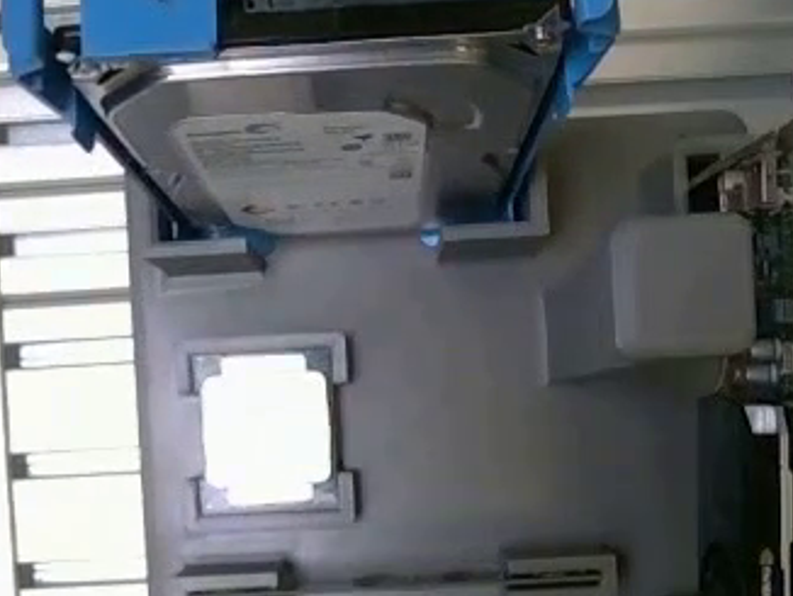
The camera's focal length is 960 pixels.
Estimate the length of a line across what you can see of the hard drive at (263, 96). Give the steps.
Real size ≈ 11.1 cm
Edges: (60, 107), (580, 81)
Size in the image = sqrt((580 - 60)^2 + (107 - 81)^2) = 521 px
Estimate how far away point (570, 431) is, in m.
0.33
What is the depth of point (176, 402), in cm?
33.6
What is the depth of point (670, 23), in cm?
33.4
